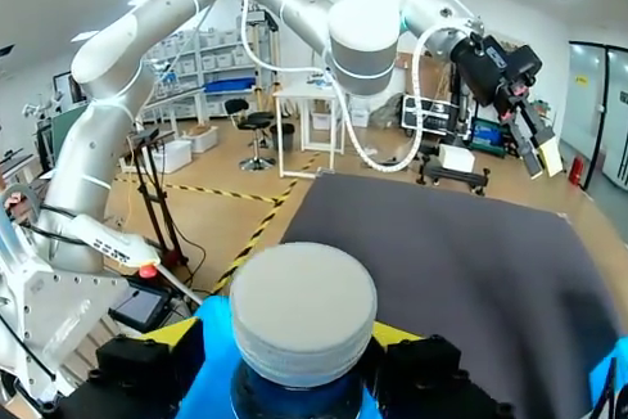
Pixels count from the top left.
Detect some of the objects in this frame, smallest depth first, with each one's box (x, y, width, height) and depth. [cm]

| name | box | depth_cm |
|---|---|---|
| white table | [274, 82, 71, 97] | 193.9 |
| black stool | [225, 99, 51, 72] | 234.2 |
| white plastic bin | [154, 140, 37, 34] | 255.5 |
| white plastic bin | [188, 127, 30, 27] | 291.6 |
| white plastic bin | [312, 113, 19, 17] | 314.3 |
| white plastic bin | [221, 30, 19, 14] | 340.1 |
| white plastic bin | [232, 48, 20, 19] | 354.8 |
| white storage shelf | [144, 27, 127, 95] | 370.3 |
| white plastic bin | [351, 109, 19, 18] | 371.5 |
| blue plastic bin | [205, 76, 51, 17] | 374.4 |

